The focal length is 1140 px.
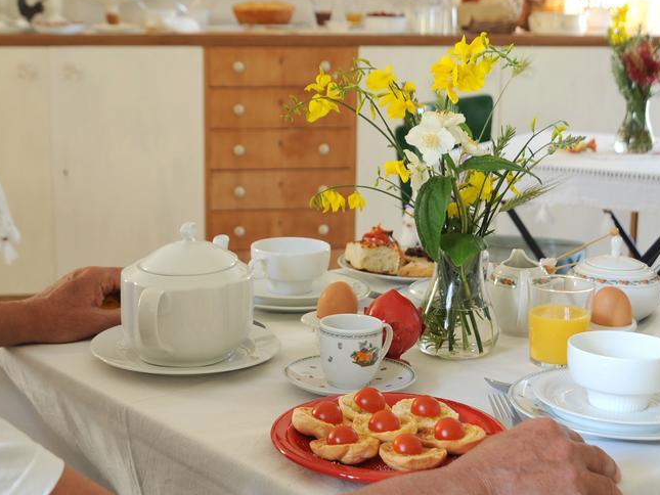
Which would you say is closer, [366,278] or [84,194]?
[366,278]

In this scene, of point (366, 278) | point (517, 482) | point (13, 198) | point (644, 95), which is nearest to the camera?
point (517, 482)

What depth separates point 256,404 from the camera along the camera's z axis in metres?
1.18

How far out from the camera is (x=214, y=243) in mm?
1352

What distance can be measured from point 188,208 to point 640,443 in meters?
3.39

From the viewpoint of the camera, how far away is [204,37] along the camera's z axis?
4222 millimetres

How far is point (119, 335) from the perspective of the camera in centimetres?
139

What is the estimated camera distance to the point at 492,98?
407cm

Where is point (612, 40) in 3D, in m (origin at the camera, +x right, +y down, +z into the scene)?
(0.82, -0.60, 3.34)

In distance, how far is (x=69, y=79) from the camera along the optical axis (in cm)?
418

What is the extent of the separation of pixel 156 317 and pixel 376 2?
3.79 metres

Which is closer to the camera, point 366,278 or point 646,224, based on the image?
point 366,278

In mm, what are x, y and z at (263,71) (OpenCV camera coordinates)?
(-250, -661, 4288)

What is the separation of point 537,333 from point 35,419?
616 mm

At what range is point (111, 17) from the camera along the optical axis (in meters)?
4.40

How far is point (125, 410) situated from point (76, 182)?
3221 mm

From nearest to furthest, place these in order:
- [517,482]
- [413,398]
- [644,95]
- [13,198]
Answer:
[517,482] → [413,398] → [644,95] → [13,198]

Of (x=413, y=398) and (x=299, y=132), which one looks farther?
(x=299, y=132)

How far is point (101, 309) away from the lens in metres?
1.45

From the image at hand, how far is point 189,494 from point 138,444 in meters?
0.09

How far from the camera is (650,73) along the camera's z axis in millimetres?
3277

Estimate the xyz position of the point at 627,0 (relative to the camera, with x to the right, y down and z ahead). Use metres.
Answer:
(1.28, -1.06, 4.96)

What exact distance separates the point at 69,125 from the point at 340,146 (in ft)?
3.36
